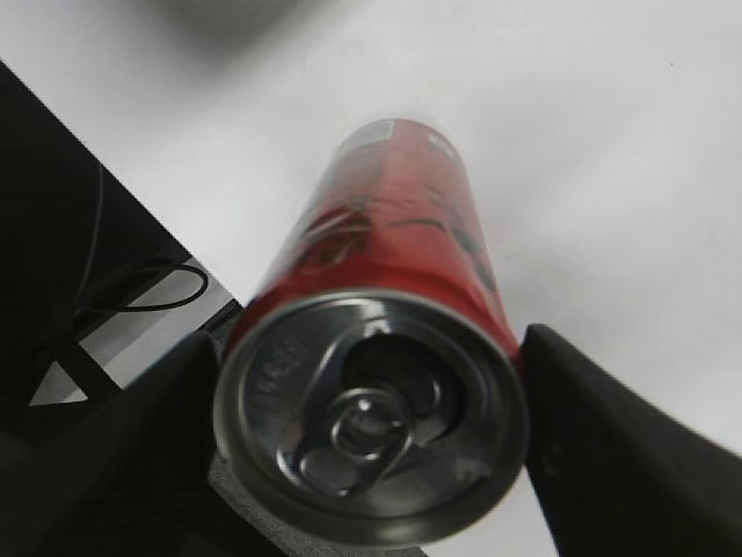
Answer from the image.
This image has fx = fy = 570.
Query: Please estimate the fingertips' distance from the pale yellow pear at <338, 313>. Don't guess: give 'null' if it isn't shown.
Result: null
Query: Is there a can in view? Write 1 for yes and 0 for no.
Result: 1
